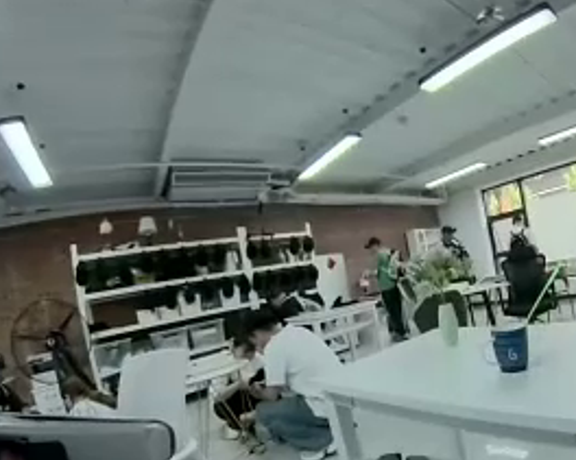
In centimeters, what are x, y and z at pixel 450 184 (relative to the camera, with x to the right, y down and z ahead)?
(308.3, -98.9, 593.4)

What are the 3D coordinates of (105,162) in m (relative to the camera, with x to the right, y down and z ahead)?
(-2.543, -0.967, 4.678)

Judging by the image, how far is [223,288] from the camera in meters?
5.115

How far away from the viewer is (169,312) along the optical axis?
478.9cm

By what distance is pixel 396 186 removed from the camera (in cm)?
609.3

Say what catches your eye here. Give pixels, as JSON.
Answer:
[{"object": "thin pale star stick", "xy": [535, 306]}]

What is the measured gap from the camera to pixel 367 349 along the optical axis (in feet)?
17.689

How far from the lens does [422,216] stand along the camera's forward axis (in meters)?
6.523

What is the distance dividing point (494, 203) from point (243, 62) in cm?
487.5

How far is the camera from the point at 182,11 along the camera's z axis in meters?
2.550

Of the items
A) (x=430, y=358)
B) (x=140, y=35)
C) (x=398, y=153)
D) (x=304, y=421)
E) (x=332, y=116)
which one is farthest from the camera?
(x=398, y=153)

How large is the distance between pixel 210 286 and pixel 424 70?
4.095 meters

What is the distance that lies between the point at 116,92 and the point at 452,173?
5232 millimetres

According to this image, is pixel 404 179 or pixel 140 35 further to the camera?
pixel 404 179

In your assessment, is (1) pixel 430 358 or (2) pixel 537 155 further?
(2) pixel 537 155

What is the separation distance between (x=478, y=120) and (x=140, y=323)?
19.592 feet

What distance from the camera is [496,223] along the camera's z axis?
17.245 ft

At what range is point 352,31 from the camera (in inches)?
115.47
